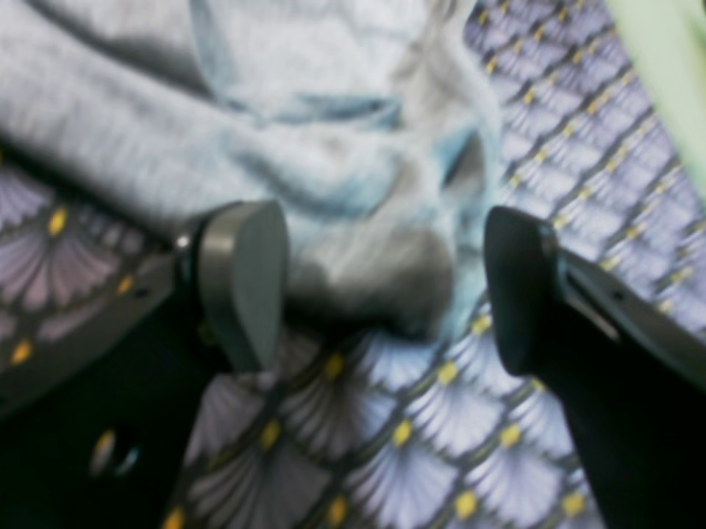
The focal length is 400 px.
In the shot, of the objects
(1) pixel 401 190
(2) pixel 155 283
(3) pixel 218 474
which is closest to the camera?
(2) pixel 155 283

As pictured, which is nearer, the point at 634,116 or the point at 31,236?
the point at 31,236

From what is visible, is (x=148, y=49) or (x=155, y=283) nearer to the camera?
(x=155, y=283)

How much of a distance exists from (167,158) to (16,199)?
44 mm

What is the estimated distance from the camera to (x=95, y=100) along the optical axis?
0.445ft

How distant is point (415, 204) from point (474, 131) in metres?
0.04

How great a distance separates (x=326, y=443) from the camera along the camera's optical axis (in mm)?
120

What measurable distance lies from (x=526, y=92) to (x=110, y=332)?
0.766 ft

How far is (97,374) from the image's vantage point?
2.43 inches

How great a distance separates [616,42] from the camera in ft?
0.88

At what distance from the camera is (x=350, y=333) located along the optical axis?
0.450 ft

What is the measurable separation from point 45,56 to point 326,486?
16.2 centimetres

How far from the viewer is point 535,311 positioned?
81mm

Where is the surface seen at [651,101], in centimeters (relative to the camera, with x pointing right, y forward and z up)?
(19.9, 25.3, 10.9)

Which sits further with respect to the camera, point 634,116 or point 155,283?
point 634,116

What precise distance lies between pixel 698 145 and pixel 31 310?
1.213 ft

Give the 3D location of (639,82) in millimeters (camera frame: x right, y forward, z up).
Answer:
(194, 257, 123)

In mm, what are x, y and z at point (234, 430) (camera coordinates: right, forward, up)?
(-32, 114, -46)

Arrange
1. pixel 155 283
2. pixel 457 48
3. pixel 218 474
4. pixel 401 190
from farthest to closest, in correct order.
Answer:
pixel 457 48 > pixel 401 190 > pixel 218 474 > pixel 155 283

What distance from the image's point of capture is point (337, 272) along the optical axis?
5.18 inches

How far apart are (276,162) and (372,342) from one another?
0.229 ft

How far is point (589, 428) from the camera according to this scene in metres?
0.07

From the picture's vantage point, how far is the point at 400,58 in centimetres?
20.0
